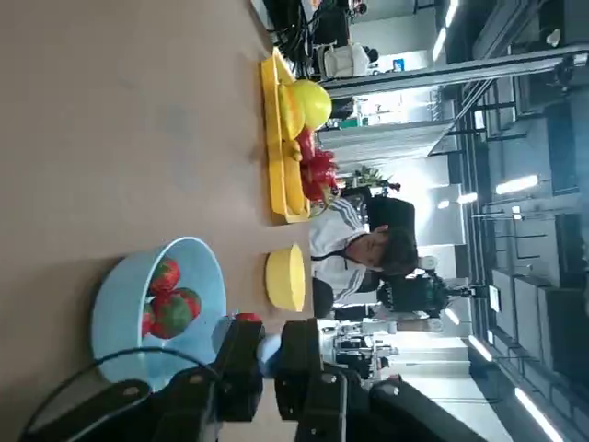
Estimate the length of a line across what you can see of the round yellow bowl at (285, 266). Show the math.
Physical size ≈ 10.0 cm
Edge pixels: (285, 249), (285, 308)
Size in the image = 308 - 249 = 59 px
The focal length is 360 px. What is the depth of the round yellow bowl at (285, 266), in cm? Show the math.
Distance from the camera = focal length * physical size / size in the image = 360 * 10.0 / 59 = 61.0 cm
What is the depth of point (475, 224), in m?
6.383
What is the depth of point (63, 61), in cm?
22.2
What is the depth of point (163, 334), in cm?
25.1
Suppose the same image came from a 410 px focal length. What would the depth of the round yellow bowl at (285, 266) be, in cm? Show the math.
Distance from the camera = focal length * physical size / size in the image = 410 * 10.0 / 59 = 69.5 cm
